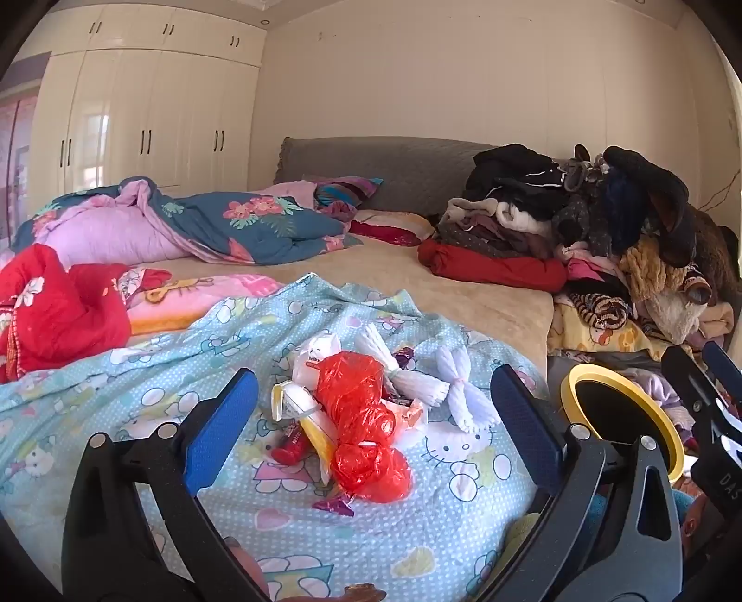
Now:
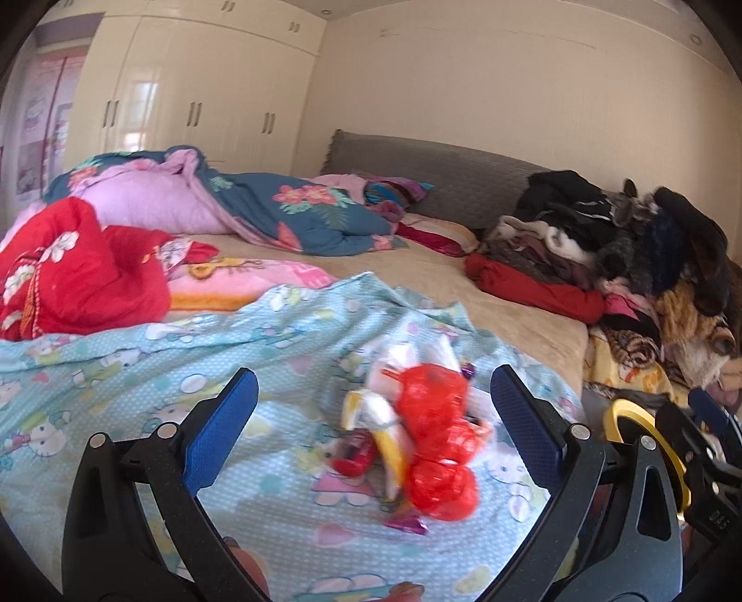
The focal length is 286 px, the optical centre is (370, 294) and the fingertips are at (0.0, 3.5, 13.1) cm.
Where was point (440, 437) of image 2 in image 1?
[354, 420]
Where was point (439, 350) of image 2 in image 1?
[366, 337]
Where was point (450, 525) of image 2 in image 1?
[385, 507]
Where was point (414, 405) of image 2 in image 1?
[329, 392]
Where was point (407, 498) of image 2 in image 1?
[336, 481]
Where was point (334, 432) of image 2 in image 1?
[272, 425]
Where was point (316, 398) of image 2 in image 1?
[258, 397]
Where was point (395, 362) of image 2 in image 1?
[316, 353]
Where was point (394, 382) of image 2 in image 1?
[315, 372]
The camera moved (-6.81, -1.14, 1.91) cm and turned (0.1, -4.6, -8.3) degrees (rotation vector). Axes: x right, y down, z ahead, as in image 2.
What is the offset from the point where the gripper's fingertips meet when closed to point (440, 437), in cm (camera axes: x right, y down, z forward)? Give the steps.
Same point in image 1: (354, 420)
Lens distortion: too large to triangulate
Depth ≈ 20.8 cm
Right of the camera ≈ 5.7 cm
Down from the camera ≈ 11.7 cm
Offset = (right, down, depth) - fingertips = (5.7, 11.7, 20.8) - (0.0, 3.5, 13.1) = (5.7, 8.2, 7.7) cm
Between the fingers? no
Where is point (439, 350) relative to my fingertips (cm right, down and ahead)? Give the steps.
Same point in image 1: (366, 337)
Lens distortion: small
Corrected for the turn = (366, 337) rotated by (-0.1, 4.6, 8.3) degrees = (383, 338)
Disparity in x = 383 - 439 = -56 px
Pixels from centre = 383 - 370 = 13 px
Depth = (focal length × move right - pixels from centre × move ahead) / disparity = (286 × (-6.81) - 13 × 1.91) / (-56) = (-1947.66 - 24.83) / (-56) = -1972.49 / (-56) = 35.2 cm
Right of the camera ≈ 8.8 cm
Down from the camera ≈ 7.1 cm
Offset = (right, down, depth) - fingertips = (8.8, 7.1, 35.2) - (0.0, 3.5, 13.1) = (8.8, 3.6, 22.1) cm
Between the fingers? no
